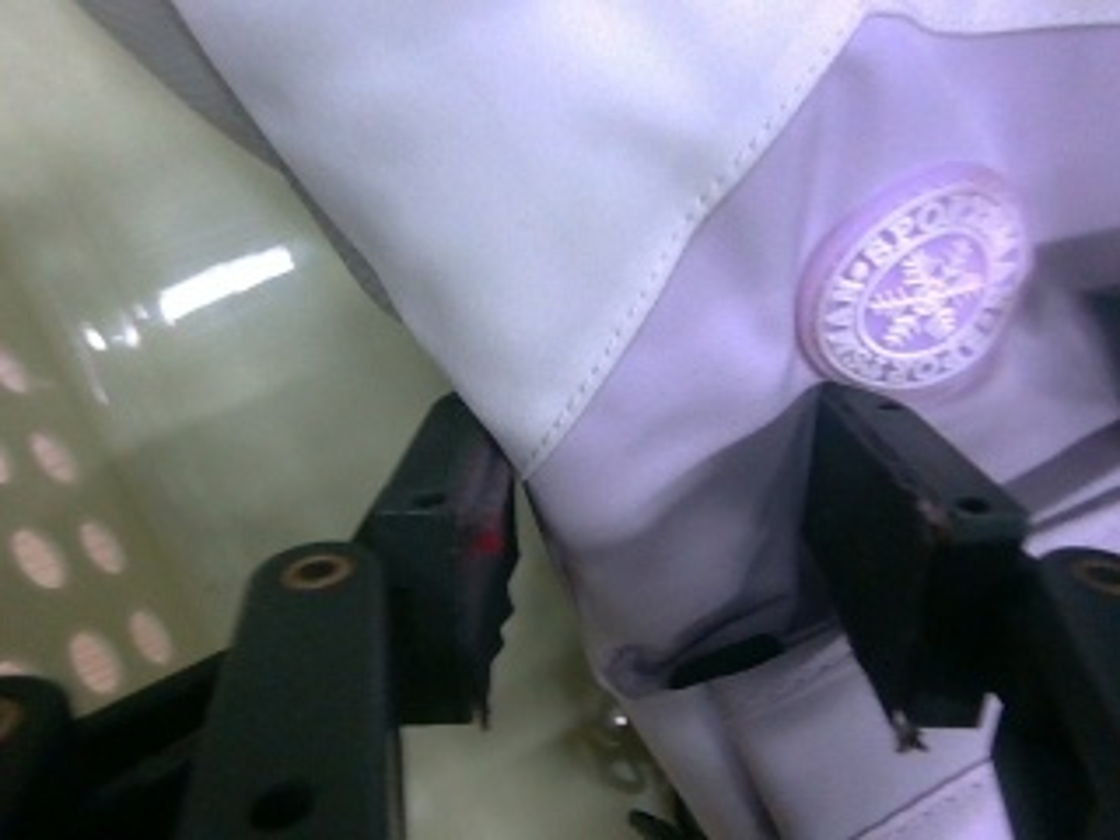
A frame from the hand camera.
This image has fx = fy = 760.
**how wide would u say the round embossed badge near (918,271) is
Tell me briefly.**
About 2.8 cm.

**How far does the round embossed badge near (918,271) lie from the point of view of this shot? Tell me briefly.**
Maybe 8.1 cm.

